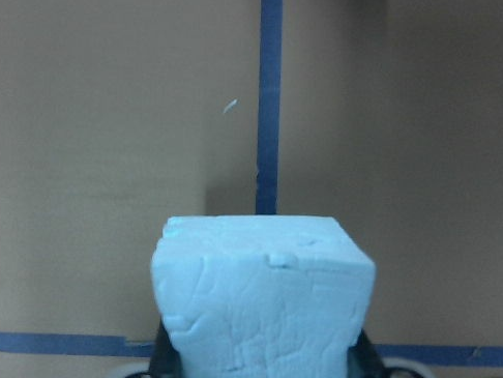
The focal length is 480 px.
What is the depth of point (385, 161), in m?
0.220
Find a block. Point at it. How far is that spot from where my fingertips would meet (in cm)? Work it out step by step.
Where the fingertips would meet: at (256, 336), depth ~ 16.0 cm
Block: at (263, 296), depth ~ 13.2 cm
Forward = object depth - fingertip depth = 13.2 - 16.0 = -2.8 cm
Right of the fingertips ~ 0.0 cm
Down from the fingertips ~ -2.1 cm
Distance = sqrt(forward**2 + right**2 + down**2) = sqrt((-2.8)**2 + 0.0**2 + (-2.1)**2) = 3.5 cm
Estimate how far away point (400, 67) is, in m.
0.217
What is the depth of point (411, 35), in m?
0.217
